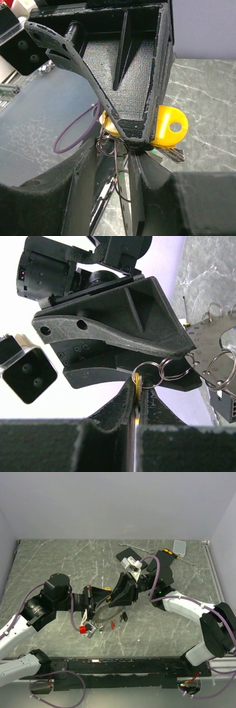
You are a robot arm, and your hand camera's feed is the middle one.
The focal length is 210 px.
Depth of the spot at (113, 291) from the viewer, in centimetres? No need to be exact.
16
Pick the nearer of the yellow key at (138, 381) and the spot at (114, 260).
yellow key at (138, 381)
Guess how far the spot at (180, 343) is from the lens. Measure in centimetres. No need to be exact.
12
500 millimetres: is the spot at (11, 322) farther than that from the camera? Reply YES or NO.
YES.
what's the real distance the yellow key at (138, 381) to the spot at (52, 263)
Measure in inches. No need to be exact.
7
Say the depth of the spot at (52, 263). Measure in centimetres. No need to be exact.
23
